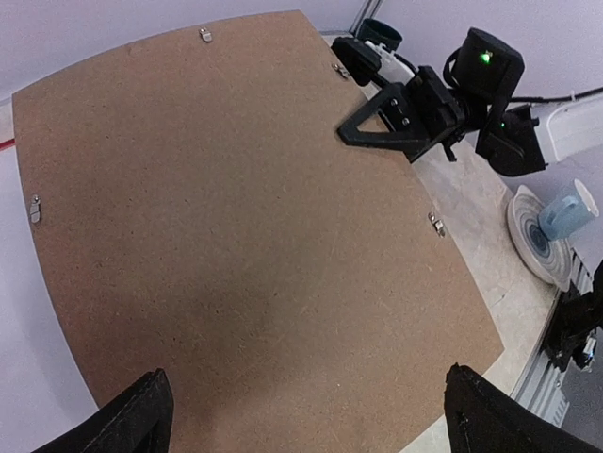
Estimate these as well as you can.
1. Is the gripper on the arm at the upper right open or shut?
Partly open
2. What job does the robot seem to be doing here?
It seems to be handling a flat brown board with metal clips, perhaps the back of a picture frame.
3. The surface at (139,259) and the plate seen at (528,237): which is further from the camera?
plate seen at (528,237)
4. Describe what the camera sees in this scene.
A large flat brown board with small metal clips along its edges fills most of the view, resting near a light-coloured surface. A black and white robot arm with a gripper reaches in at the upper right, over the edge of the board. On the right there is a pale blue cup with a stack of light-coloured plates or dishes, and dark gripper fingers show at the bottom of the picture.
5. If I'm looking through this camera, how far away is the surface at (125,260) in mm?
186
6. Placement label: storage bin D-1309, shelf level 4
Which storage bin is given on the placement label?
The storage bin given is D-1309.
